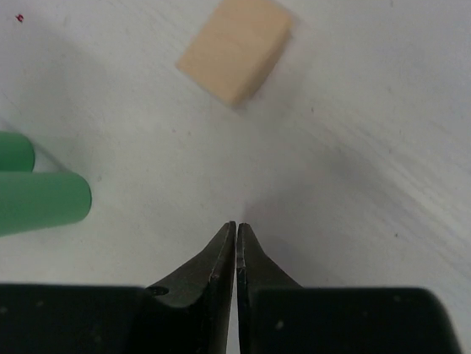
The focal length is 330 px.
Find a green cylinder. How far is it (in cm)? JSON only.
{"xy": [20, 202], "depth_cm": 14.1}
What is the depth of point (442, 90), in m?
0.137
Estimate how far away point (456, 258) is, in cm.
14.0
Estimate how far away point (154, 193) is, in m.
0.173
